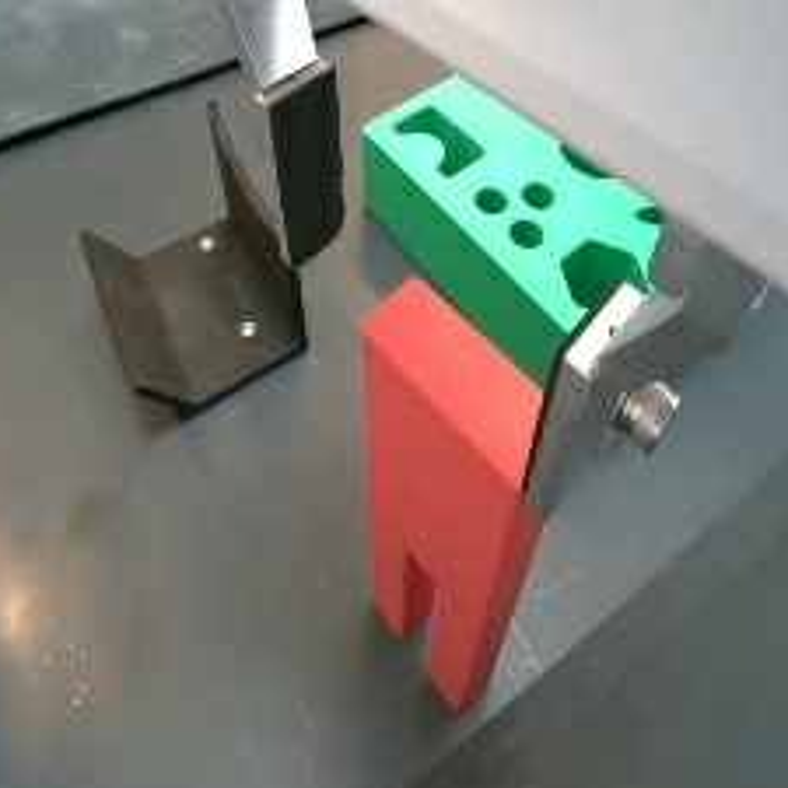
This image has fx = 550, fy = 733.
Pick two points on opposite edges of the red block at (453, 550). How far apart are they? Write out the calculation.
Real size: about 15.1 cm
Edge pixels: (453, 309), (453, 705)
Size in the image = 705 - 309 = 396 px
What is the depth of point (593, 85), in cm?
7.1
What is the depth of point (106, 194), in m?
0.434
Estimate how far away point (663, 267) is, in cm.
9.3
